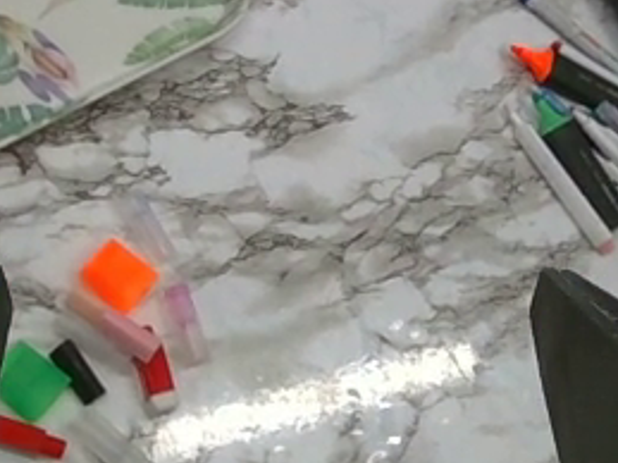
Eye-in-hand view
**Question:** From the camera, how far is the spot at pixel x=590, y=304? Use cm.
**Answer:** approximately 12.2 centimeters

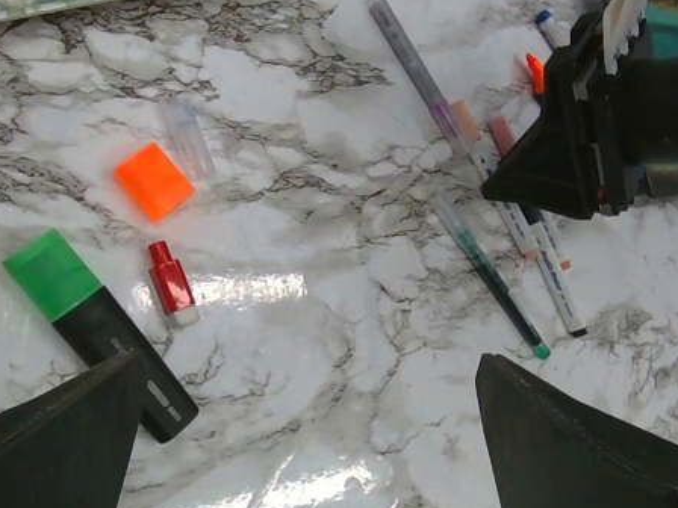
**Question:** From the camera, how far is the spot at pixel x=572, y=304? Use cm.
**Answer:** approximately 44.2 centimeters

